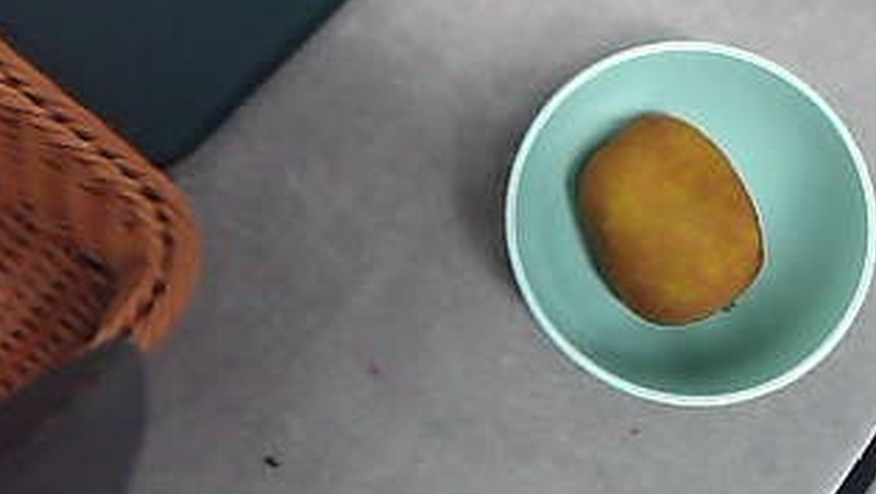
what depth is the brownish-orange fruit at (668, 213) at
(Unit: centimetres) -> 41.9 centimetres
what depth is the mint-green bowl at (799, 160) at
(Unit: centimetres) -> 43.9 centimetres
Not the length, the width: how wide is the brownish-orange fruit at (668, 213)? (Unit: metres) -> 0.056 metres
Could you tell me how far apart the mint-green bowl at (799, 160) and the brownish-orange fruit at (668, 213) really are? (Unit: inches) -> 2.1 inches
